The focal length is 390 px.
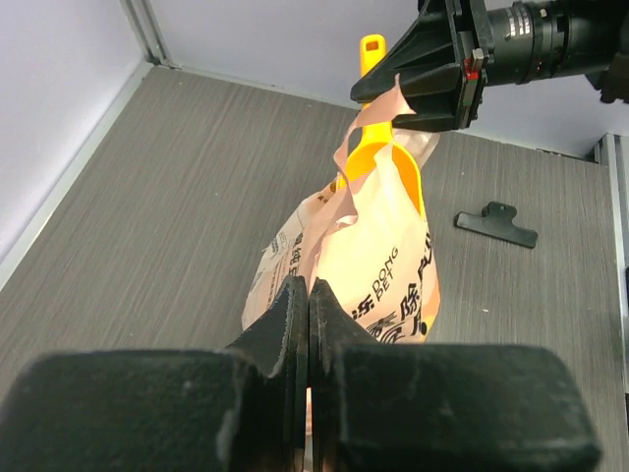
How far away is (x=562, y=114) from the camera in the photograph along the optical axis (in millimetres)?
551

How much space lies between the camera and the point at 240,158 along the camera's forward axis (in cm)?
53.6

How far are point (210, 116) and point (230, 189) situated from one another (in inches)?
5.32

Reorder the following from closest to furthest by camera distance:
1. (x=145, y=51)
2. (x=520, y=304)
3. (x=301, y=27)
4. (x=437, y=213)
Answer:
(x=520, y=304) → (x=437, y=213) → (x=301, y=27) → (x=145, y=51)

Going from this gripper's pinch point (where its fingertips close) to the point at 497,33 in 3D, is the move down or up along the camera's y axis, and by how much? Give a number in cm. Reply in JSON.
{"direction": "up", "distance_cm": 17.0}

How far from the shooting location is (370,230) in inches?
8.21

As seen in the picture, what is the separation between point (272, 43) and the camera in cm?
57.8

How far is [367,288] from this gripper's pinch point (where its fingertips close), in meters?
0.06

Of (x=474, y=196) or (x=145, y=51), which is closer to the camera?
(x=474, y=196)

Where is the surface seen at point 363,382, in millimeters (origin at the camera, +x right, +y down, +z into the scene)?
(4, 12, 33)

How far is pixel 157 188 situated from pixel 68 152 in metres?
0.15

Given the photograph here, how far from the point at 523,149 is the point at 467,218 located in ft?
0.53

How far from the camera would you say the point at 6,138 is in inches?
17.65

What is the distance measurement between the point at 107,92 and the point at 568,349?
711mm

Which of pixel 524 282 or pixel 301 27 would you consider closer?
pixel 524 282

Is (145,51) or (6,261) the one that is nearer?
(6,261)

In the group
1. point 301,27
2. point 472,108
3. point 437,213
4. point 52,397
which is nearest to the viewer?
point 52,397

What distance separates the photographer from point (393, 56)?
30.0cm

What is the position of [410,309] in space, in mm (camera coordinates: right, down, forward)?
(60, 45, 242)

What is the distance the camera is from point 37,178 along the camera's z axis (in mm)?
504

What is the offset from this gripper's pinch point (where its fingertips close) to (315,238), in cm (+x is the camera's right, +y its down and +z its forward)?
(0.4, -1.8, 4.0)

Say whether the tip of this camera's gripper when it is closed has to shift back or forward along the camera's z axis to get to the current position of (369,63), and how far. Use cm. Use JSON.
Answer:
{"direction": "forward", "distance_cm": 16.6}

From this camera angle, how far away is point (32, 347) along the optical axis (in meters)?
0.42

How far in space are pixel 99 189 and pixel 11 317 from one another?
18.3cm

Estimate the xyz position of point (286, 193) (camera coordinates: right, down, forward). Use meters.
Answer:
(-0.038, -0.059, 0.513)

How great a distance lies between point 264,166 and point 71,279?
0.28 meters

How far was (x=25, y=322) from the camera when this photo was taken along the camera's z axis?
43.1 cm
